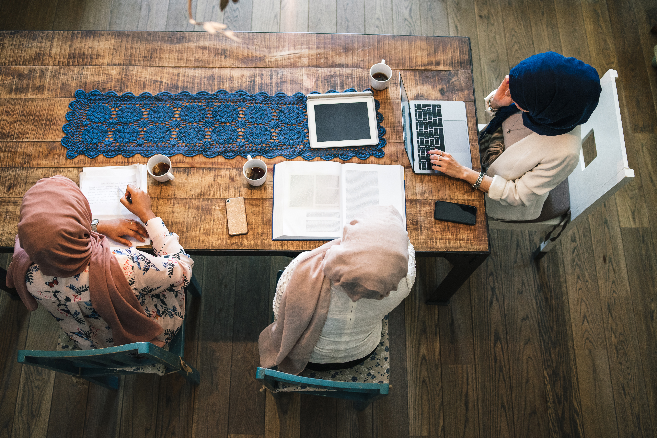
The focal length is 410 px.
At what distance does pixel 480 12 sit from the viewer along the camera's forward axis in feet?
8.51

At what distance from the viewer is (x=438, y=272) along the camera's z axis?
209 centimetres

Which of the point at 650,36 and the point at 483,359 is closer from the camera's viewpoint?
the point at 483,359

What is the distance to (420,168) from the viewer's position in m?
1.51

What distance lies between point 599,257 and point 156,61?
91.2 inches

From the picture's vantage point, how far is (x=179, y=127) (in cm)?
155

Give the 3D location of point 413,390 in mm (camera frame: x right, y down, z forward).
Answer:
(398, 800, 1907)

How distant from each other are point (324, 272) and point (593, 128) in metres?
1.24

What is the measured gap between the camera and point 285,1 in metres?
2.60

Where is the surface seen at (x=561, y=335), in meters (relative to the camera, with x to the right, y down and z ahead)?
(1.14, 0.57, 2.00)

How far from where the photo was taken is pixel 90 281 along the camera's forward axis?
3.96 feet

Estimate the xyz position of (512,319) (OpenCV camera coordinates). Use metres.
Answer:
(0.92, 0.50, 2.04)

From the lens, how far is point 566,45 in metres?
2.52

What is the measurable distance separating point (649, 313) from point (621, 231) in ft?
1.41

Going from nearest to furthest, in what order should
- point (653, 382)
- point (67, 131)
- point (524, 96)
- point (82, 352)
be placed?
point (82, 352) < point (524, 96) < point (67, 131) < point (653, 382)

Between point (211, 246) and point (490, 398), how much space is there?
4.79 feet

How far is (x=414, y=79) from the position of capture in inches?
64.1

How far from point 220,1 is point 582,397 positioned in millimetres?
2971

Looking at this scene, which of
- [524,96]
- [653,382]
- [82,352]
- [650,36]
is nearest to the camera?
[82,352]

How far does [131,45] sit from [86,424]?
5.43ft

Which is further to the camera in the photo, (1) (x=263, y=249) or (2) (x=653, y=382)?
(2) (x=653, y=382)

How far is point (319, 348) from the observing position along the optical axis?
1.30 metres

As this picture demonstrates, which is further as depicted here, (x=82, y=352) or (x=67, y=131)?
(x=67, y=131)
